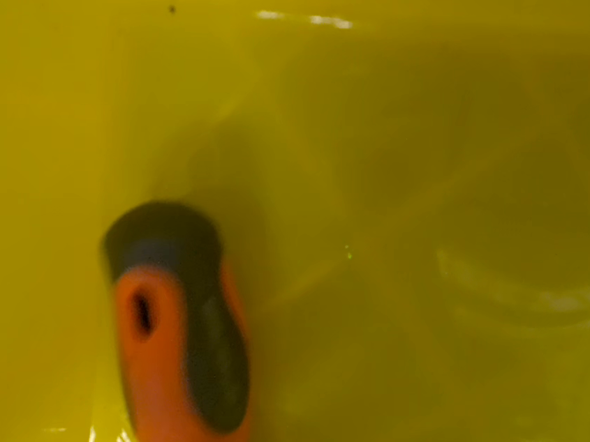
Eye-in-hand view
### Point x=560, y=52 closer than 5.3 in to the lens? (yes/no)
yes

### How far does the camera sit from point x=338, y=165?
The z-distance from the camera to point x=338, y=165 is 3.5 in.

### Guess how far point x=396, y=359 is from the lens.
From where the picture was taken, point x=396, y=359 is about 3.6 in away.

